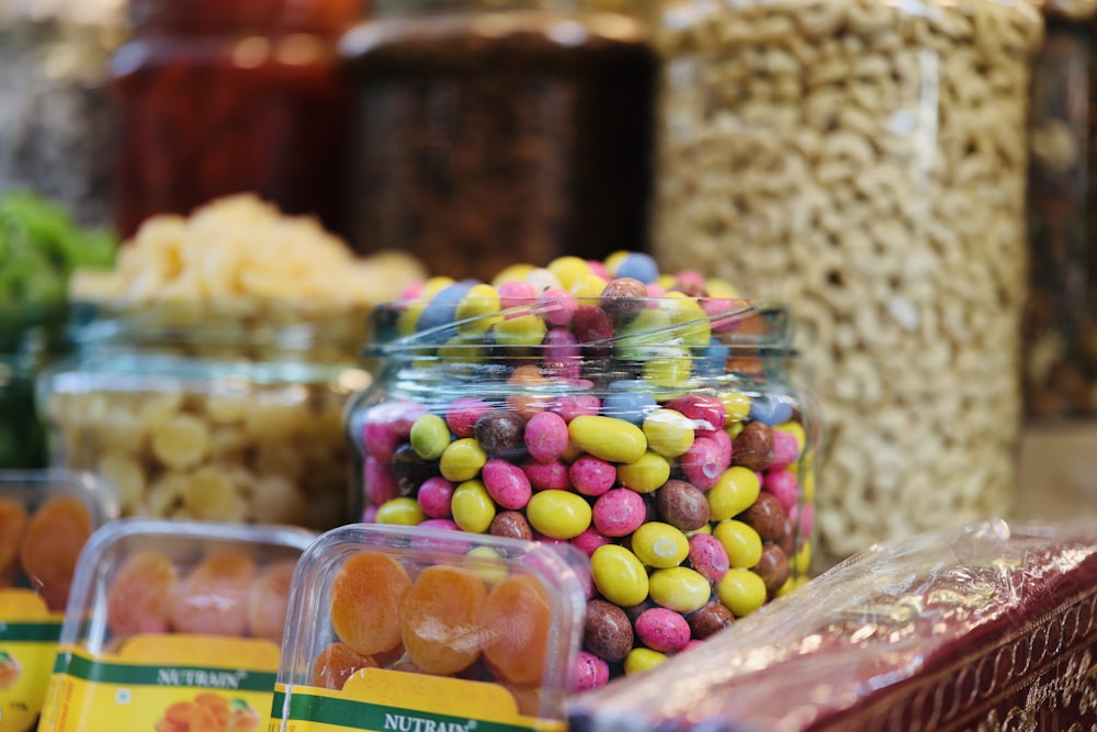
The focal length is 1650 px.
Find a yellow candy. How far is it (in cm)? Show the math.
Location: (608, 438)
Endpoints: (567, 426), (646, 449)
Apparent size = √((646 - 567)² + (449 - 426)²) = 82 px
Real size ≈ 2.8 cm
Depth = focal length · real size / apparent size = 1650 · 2.8 / 82 = 56.3 cm
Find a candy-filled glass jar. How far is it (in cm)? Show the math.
Location: (603, 451)
Endpoints: (376, 375), (811, 517)
Apparent size = √((811 - 376)² + (517 - 375)²) = 458 px
Real size ≈ 15.9 cm
Depth = focal length · real size / apparent size = 1650 · 15.9 / 458 = 57.3 cm
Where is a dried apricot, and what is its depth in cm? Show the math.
Location: (55, 547)
Endpoints: (46, 604), (65, 496)
Apparent size = √((65 - 46)² + (604 - 496)²) = 110 px
Real size ≈ 4.4 cm
Depth = focal length · real size / apparent size = 1650 · 4.4 / 110 = 66.0 cm
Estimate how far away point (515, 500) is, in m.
0.56
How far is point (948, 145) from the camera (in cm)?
70.9
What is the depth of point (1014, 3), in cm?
71.6
